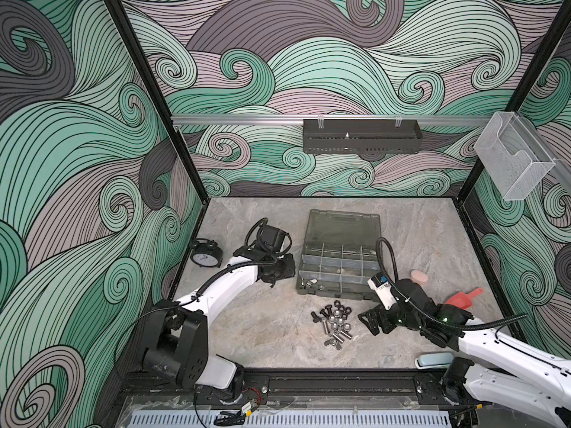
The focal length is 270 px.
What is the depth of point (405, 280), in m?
0.642
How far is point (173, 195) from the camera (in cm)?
103.2
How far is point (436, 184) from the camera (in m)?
1.241
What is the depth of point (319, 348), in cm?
82.7
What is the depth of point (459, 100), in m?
0.932
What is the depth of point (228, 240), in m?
1.084
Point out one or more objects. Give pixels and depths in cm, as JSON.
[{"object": "black alarm clock", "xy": [206, 253], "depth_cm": 93.8}, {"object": "white slotted cable duct", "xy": [412, 419], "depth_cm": 71.3}, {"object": "pale blue rectangular case", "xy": [427, 360], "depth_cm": 76.3}]
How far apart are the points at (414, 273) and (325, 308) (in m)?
0.347
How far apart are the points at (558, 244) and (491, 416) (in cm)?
51.0
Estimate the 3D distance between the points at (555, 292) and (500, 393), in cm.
41.9
